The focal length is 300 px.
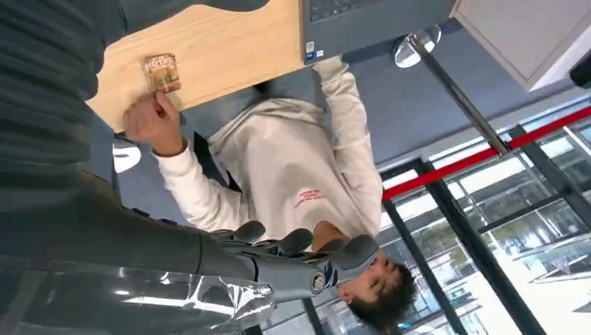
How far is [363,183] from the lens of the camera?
0.969m

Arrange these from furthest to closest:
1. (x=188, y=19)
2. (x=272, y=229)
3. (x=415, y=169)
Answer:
(x=415, y=169) → (x=272, y=229) → (x=188, y=19)

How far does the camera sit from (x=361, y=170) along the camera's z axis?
37.83 inches

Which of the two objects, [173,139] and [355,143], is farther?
[355,143]

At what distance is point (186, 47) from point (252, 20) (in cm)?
12.3

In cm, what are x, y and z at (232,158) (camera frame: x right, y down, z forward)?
(-21.4, -3.7, 101.9)

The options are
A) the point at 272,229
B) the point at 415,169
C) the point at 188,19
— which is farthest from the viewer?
the point at 415,169

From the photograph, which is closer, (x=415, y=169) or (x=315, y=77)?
(x=315, y=77)

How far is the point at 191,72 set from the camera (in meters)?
0.566

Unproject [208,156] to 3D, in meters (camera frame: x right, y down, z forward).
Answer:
(-0.302, -0.045, 1.035)

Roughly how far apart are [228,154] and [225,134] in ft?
0.247

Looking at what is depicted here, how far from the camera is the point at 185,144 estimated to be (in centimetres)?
67.8

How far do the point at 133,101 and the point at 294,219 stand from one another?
548 millimetres

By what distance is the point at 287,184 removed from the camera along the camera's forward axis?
0.949 metres

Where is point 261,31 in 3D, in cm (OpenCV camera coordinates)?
(-6.3, -25.0, 54.6)

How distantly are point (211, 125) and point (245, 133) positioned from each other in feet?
0.357

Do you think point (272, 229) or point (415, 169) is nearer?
point (272, 229)

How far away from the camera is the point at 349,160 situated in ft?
3.144

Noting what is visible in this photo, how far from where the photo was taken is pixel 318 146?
99.7 cm

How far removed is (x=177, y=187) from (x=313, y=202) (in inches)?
16.00

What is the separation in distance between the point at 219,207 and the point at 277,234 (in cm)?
19.4

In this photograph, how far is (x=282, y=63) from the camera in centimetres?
63.5

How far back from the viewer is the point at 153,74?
1.761 ft
